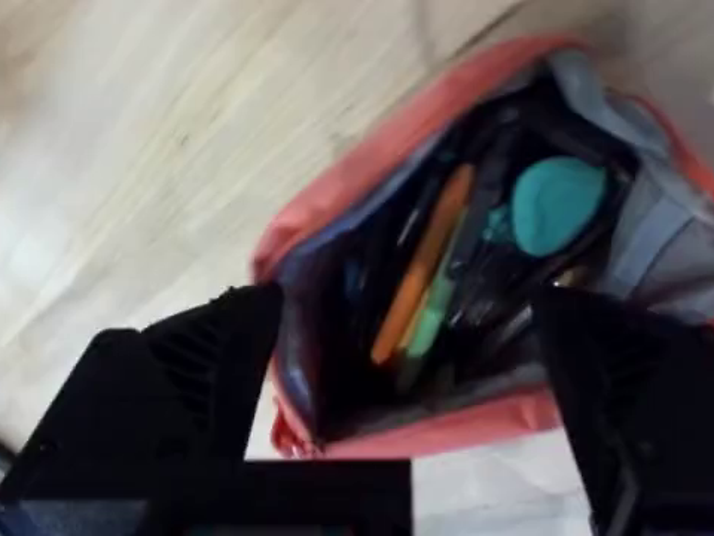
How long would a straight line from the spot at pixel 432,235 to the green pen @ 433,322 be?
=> 4.2cm.
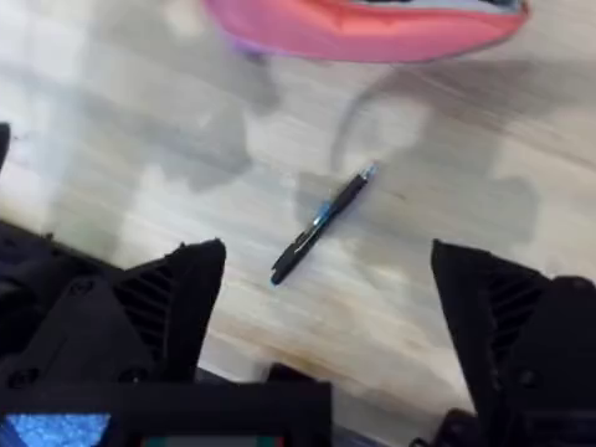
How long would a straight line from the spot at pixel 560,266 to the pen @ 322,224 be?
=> 20.1cm.
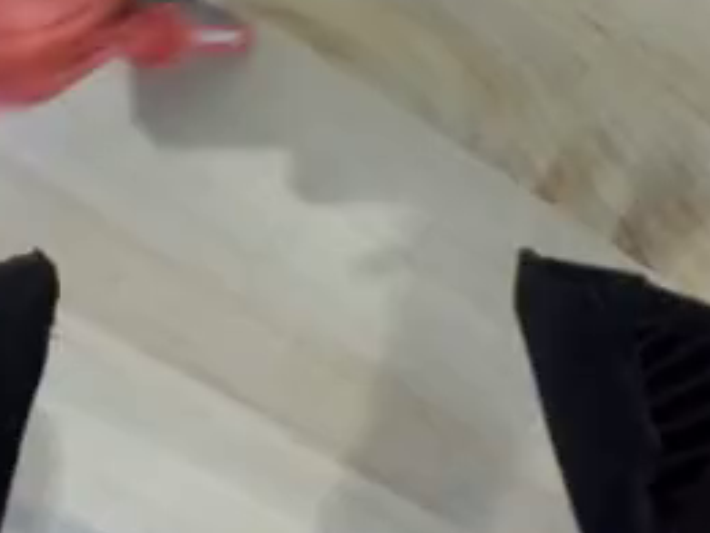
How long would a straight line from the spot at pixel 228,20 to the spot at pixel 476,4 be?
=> 7.9cm.
